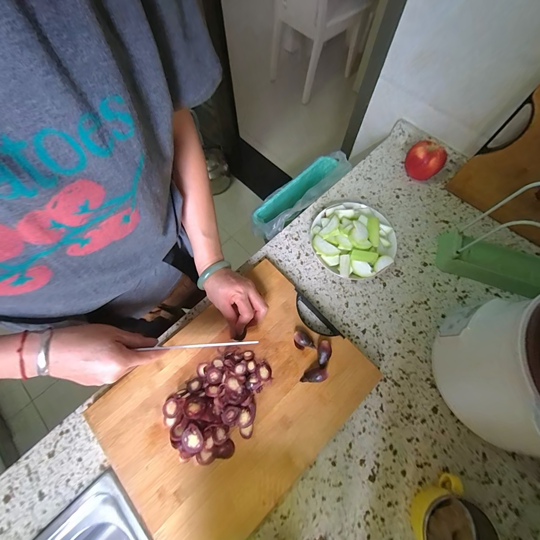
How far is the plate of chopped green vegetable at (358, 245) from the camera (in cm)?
50.3
